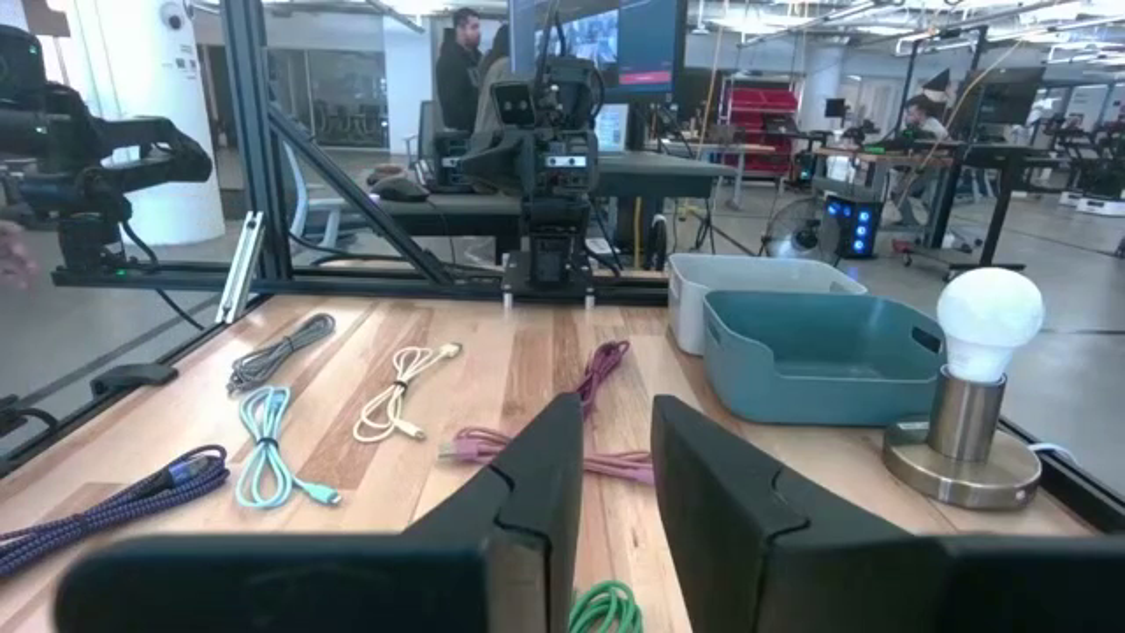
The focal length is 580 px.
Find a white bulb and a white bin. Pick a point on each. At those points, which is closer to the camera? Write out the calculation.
White bulb: pixel (990, 305), depth ≈ 36.8 cm
White bin: pixel (740, 269), depth ≈ 70.5 cm
Comparison: 36.8 < 70.5
Answer: white bulb
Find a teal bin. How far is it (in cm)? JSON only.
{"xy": [821, 359], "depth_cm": 58.6}
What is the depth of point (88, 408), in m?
0.453
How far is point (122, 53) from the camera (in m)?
3.170
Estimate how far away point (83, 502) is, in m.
0.354
